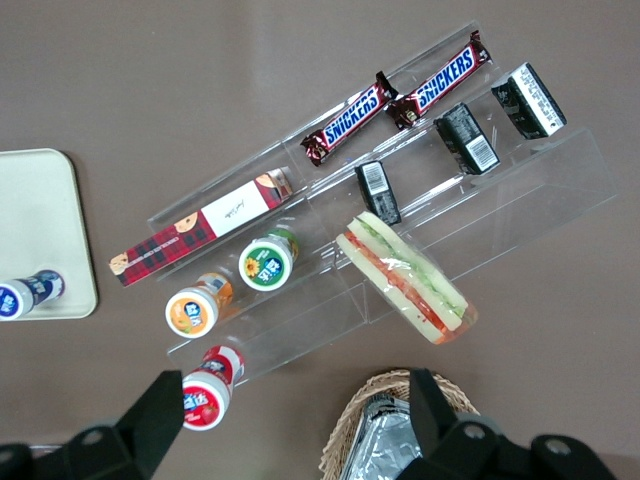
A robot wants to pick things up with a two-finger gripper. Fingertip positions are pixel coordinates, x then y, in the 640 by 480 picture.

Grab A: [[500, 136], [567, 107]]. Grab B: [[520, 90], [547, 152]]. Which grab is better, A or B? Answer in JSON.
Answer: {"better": "A", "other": "finger_hits_object"}

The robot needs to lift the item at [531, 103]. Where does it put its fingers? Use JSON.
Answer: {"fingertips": [[499, 125], [550, 87]]}

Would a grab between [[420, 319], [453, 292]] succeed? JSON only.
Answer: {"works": false, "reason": "too_narrow"}

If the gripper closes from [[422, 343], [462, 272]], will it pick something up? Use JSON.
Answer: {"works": true}

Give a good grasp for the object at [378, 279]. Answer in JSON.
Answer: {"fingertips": [[391, 326], [472, 274]]}

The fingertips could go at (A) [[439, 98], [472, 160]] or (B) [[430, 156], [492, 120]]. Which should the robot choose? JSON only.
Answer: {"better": "B", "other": "finger_hits_object"}

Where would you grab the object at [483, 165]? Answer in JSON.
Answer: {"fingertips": [[444, 159], [486, 132]]}

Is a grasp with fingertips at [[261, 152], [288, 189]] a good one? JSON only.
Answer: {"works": false, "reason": "finger_hits_object"}

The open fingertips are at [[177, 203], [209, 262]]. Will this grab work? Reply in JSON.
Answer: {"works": false, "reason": "blocked"}

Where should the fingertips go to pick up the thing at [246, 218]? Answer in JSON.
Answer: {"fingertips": [[192, 205], [212, 250]]}

